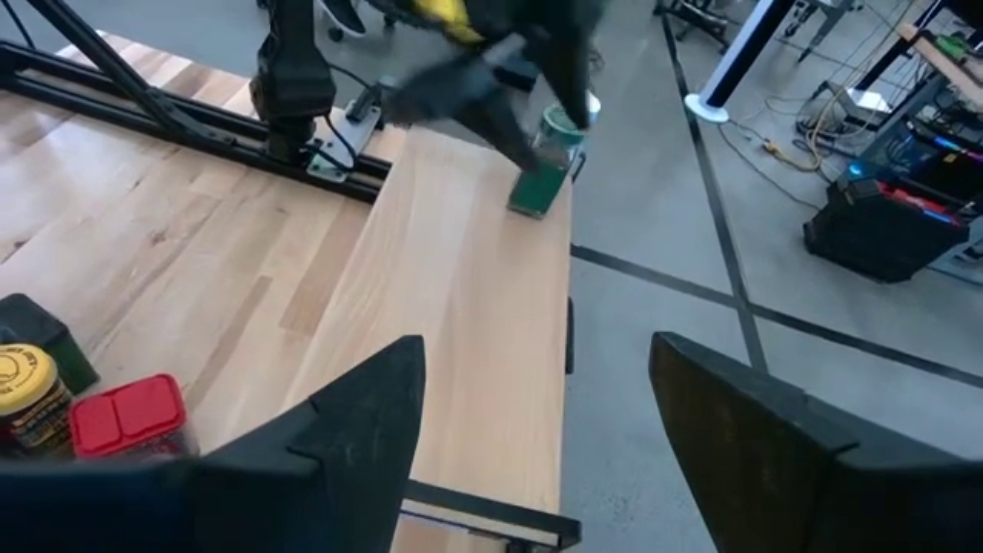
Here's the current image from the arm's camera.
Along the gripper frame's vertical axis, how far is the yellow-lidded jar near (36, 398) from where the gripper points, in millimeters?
The gripper's vertical error to the yellow-lidded jar near (36, 398), expressed in its own frame, is 139 mm down.
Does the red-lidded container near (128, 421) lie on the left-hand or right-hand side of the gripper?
The answer is left.
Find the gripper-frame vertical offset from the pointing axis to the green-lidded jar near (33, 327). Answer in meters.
The TCP, moving up or down in the gripper frame to center on the green-lidded jar near (33, 327), needs to go 0.11 m down.
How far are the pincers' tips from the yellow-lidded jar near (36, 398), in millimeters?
My estimate: 392 mm.
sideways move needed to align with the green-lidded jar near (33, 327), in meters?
I'd say 0.36 m left.
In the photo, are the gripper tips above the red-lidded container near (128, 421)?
Yes.
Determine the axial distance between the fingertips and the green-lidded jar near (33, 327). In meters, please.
Something like 0.24 m.
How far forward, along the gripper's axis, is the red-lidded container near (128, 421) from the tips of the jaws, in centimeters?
20 cm.
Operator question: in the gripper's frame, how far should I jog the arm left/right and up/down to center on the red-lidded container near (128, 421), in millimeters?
The gripper should go 270 mm left and 168 mm down.
